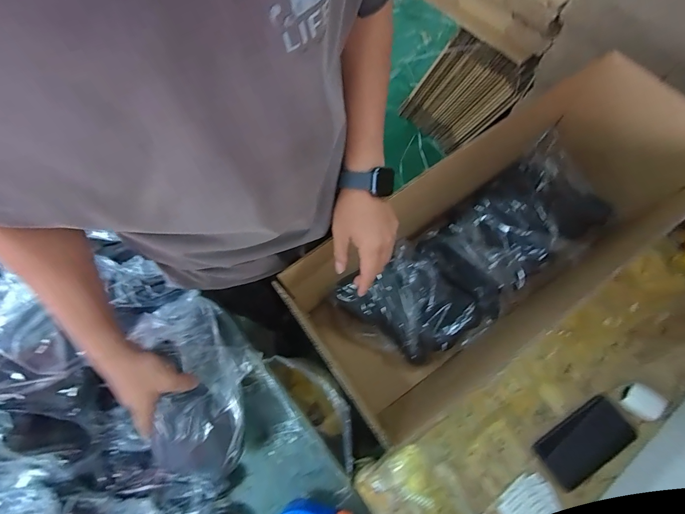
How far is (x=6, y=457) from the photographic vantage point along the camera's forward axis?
1.496 ft

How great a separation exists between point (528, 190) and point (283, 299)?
0.725 meters

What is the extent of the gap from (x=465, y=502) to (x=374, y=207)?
1.631 feet

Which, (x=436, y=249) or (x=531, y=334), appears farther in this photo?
(x=436, y=249)

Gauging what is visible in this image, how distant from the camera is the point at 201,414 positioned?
518mm

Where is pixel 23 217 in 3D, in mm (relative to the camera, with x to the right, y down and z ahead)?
(-229, -28, 229)

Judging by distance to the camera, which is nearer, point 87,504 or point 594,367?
point 87,504

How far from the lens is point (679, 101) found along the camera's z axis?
2.008 ft

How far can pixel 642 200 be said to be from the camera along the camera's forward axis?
0.760 meters

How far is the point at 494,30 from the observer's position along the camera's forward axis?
39.21 inches

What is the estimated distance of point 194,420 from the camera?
50.7cm

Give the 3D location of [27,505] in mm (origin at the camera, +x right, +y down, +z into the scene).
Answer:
(-486, 383, 494)

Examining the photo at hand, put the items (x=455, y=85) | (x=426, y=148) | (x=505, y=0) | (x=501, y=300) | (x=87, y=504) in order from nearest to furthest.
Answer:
1. (x=87, y=504)
2. (x=501, y=300)
3. (x=505, y=0)
4. (x=455, y=85)
5. (x=426, y=148)

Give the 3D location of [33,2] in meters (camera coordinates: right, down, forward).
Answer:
(-0.130, -0.107, 0.135)

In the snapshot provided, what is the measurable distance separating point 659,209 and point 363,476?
853 mm

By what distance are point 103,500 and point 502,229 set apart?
0.931 meters

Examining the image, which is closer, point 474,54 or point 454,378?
point 454,378

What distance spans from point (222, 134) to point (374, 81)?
247 mm

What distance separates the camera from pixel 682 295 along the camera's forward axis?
0.625 meters

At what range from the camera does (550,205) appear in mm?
816

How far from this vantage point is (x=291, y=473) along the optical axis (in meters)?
0.621

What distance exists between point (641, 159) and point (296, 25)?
2.953 feet

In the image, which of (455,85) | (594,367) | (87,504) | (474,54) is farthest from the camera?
(455,85)
